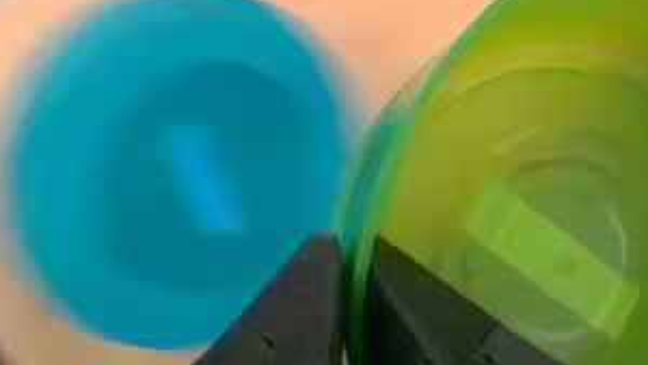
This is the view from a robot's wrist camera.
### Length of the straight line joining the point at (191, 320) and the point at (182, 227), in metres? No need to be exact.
Somewhere around 0.03m.

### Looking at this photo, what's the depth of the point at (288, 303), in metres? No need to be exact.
I'd say 0.08m.

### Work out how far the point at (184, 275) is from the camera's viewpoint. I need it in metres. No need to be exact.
Roughly 0.24m from the viewpoint.

